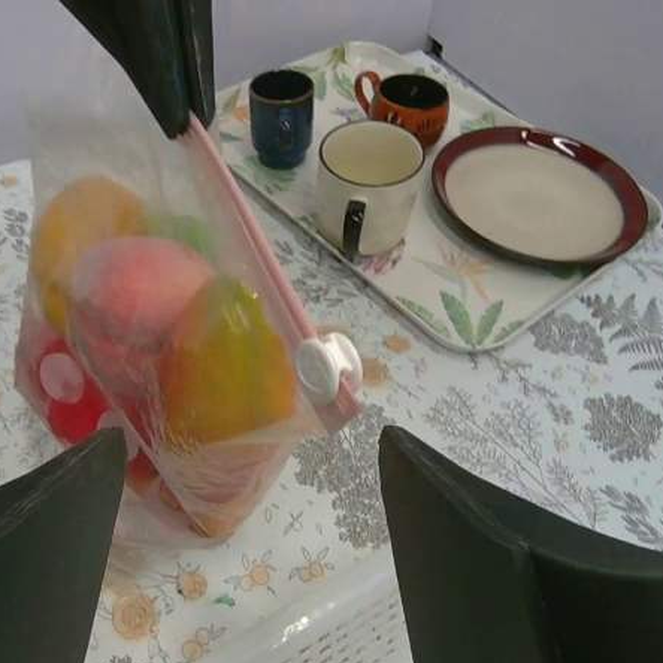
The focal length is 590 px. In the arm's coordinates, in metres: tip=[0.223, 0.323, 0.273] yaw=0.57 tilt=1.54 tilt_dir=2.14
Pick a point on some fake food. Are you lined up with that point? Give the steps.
Fake food: at (169, 329)
Where the gripper would land if it went straight down: (257, 661)
Gap right in the picture ≈ -0.031 m
Gap up in the picture ≈ 0.067 m
Picture right, in the arm's axes = (cos(yaw), sin(yaw)) = (cos(0.57), sin(0.57)) = (0.842, 0.540)
Picture up, in the arm's axes = (-sin(yaw), cos(yaw)) = (-0.540, 0.842)
Move = gap right × picture right + gap up × picture up = -0.031 × (0.842, 0.540) + 0.067 × (-0.540, 0.842) = (-0.062, 0.040) m
Goal = tip + move = (0.223, 0.323) + (-0.062, 0.040) = (0.161, 0.363) m
Distance to move = √((-0.062)² + 0.040²) = 0.074 m
Lined up (within 0.02 m)? 0.074 ≥ 0.02, so no
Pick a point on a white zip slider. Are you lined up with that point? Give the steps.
White zip slider: at (327, 368)
Where the gripper would land if it went straight down: (257, 661)
Gap right in the picture ≈ 0.018 m
Gap up in the picture ≈ 0.006 m
Picture right, in the arm's axes = (cos(yaw), sin(yaw)) = (cos(0.57), sin(0.57)) = (0.842, 0.540)
Picture up, in the arm's axes = (-sin(yaw), cos(yaw)) = (-0.540, 0.842)
Move = gap right × picture right + gap up × picture up = 0.018 × (0.842, 0.540) + 0.006 × (-0.540, 0.842) = (0.012, 0.015) m
Goal = tip + move = (0.223, 0.323) + (0.012, 0.015) = (0.235, 0.338) m
Distance to move = √(0.012² + 0.015²) = 0.019 m
Lined up (within 0.02 m)? 0.019 < 0.02, so yes
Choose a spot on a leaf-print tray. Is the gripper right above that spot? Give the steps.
Leaf-print tray: at (435, 284)
Where the gripper would land if it went straight down: (257, 661)
Gap right in the picture ≈ 0.158 m
Gap up in the picture ≈ 0.302 m
Picture right, in the arm's axes = (cos(yaw), sin(yaw)) = (cos(0.57), sin(0.57)) = (0.842, 0.540)
Picture up, in the arm's axes = (-sin(yaw), cos(yaw)) = (-0.540, 0.842)
Move = gap right × picture right + gap up × picture up = 0.158 × (0.842, 0.540) + 0.302 × (-0.540, 0.842) = (-0.030, 0.340) m
Goal = tip + move = (0.223, 0.323) + (-0.030, 0.340) = (0.193, 0.663) m
Distance to move = √((-0.030)² + 0.340²) = 0.341 m
Lined up (within 0.02 m)? 0.341 ≥ 0.02, so no
